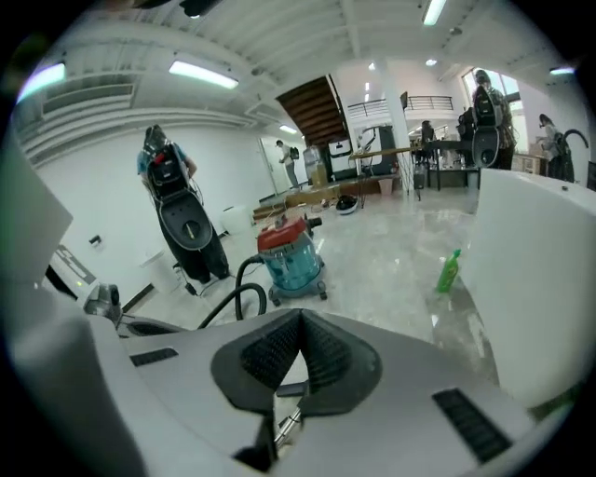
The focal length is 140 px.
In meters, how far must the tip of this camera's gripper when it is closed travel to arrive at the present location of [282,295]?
0.800

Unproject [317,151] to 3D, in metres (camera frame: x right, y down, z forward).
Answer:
(0.347, -2.250, 3.175)

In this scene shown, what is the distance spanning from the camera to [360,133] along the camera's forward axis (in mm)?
2476

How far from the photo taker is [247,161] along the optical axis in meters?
3.272

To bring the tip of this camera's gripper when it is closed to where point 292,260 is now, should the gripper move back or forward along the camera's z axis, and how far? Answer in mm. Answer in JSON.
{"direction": "forward", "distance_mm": 569}

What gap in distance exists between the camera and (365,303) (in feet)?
2.088

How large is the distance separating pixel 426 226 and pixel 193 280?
2.432 metres

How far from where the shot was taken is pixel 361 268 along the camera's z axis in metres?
0.863

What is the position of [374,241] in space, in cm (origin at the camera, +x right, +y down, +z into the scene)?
(58.7, 0.5, 108.5)

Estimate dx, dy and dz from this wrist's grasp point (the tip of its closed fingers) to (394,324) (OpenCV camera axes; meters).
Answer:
(0.398, 0.305, 0.384)

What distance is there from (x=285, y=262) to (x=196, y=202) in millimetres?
936

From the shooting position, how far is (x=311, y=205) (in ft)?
9.448

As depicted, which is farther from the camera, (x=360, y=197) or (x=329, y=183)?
(x=329, y=183)

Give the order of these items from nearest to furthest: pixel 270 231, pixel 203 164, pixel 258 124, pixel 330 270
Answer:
pixel 270 231
pixel 330 270
pixel 203 164
pixel 258 124

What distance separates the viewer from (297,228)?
67.3 cm

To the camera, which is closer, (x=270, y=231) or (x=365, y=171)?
(x=270, y=231)

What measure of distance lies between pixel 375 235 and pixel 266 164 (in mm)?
4013

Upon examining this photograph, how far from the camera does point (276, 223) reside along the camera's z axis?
683mm

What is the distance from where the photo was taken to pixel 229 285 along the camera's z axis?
3.540 feet

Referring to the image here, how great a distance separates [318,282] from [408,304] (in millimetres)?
460

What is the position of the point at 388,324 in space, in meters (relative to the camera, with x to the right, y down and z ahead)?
(0.369, 0.360, 0.502)

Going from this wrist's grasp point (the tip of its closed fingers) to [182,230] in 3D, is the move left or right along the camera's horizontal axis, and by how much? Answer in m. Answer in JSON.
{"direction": "left", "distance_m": 0.892}

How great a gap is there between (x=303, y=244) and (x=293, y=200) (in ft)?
8.904

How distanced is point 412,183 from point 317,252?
2.453 meters

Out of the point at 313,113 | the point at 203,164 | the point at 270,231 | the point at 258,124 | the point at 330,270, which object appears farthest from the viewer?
the point at 258,124

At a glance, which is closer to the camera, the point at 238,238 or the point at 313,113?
the point at 238,238

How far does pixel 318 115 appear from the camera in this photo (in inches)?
112.46
